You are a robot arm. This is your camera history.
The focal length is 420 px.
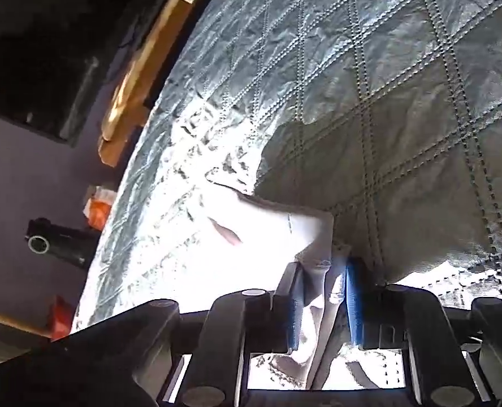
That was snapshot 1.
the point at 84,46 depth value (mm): 1009
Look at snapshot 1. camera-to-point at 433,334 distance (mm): 73
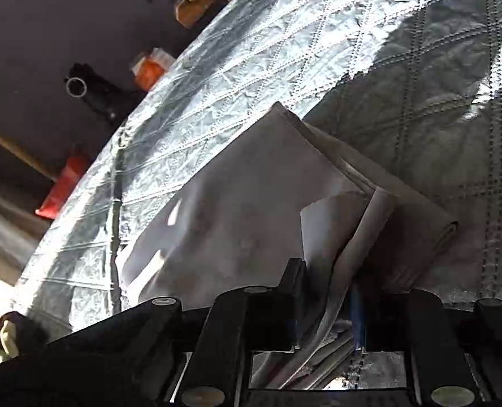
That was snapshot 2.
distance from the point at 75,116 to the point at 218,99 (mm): 1005
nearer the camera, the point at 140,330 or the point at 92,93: point at 140,330
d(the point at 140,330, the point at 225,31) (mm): 501
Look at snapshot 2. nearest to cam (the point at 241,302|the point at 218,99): point at 241,302
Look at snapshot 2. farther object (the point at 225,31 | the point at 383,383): point at 225,31
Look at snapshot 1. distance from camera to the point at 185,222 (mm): 325
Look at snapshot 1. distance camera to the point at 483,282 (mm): 107
